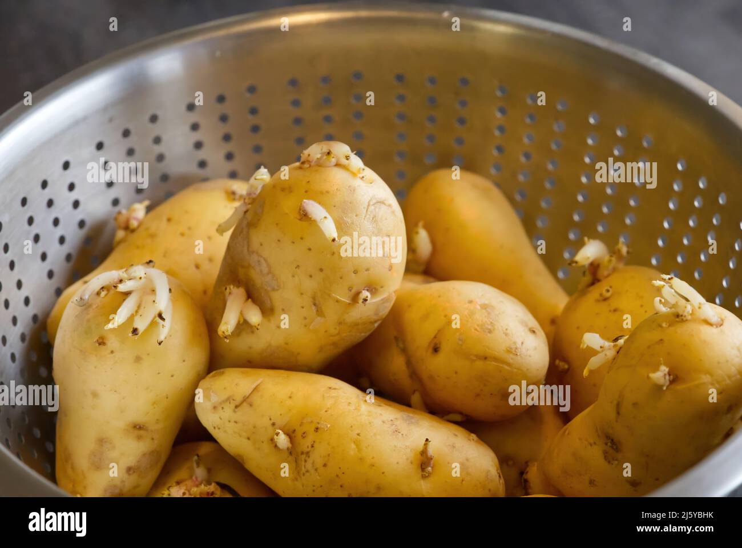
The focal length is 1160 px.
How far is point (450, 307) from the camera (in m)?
0.356
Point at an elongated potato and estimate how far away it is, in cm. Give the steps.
Location: (341, 439)
Edge pixels: (196, 404), (501, 478)
Span in pixels = √((501 - 196)² + (478 - 404)²) = 314 px
Physical span ≈ 9.0 cm
Depth = focal length × physical span / span in pixels = 1160 × 9.0 / 314 = 33.2 cm
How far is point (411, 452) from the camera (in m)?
0.328
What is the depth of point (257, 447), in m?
0.338
